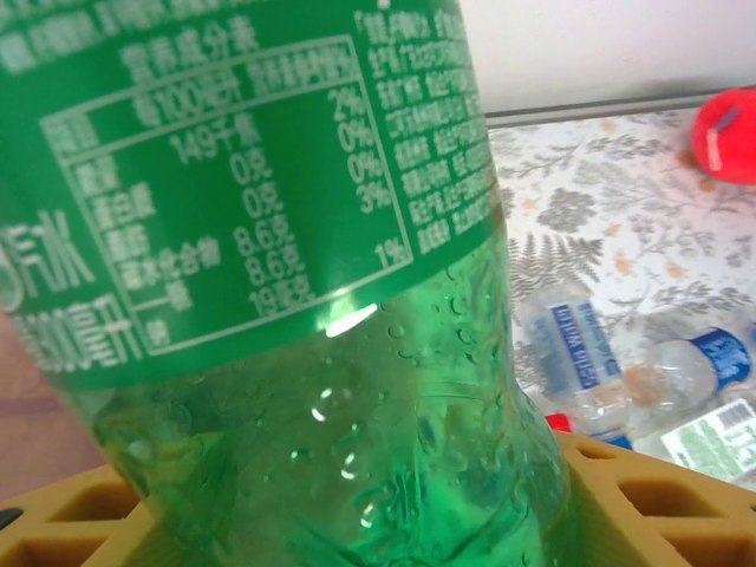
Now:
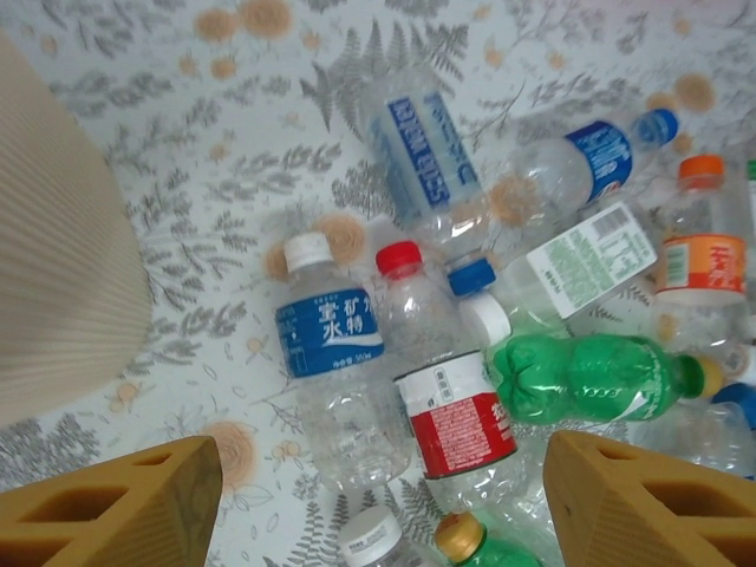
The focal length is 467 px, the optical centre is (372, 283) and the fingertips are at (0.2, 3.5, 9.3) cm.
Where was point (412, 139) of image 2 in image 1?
[570, 336]
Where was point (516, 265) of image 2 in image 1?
[651, 443]
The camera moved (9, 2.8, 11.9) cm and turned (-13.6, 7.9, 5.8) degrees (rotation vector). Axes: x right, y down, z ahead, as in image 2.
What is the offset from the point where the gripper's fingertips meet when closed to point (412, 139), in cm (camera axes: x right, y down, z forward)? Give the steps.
In image 1: (570, 336)
Lens distortion: small
Corrected for the turn = (570, 336) rotated by (13.6, -7.9, -5.8) degrees = (497, 208)
Parallax in x = 497 - 412 = 85 px
Pixels from centre = 497 - 372 = 125 px
Depth = (focal length * move right - pixels from centre * move ahead) / parallax = (467 * 9 - 125 * 11.9) / 85 = (4203 - 1487.5) / 85 = 2715.5 / 85 = 31.9 cm
Right of the camera = (x - centre x) * depth / focal length = (412 - 372) * 31.9 / 467 = 2.7 cm
Down from the camera = (y - centre y) * depth / focal length = (139 - 283) * 31.9 / 467 = -9.8 cm
From the fingertips = (right, down, depth) - fingertips = (2.7, -9.8, 31.9) - (0.2, 3.5, 9.3) = (2.5, -13.3, 22.6) cm
Would the fingertips close on that exact spot? no
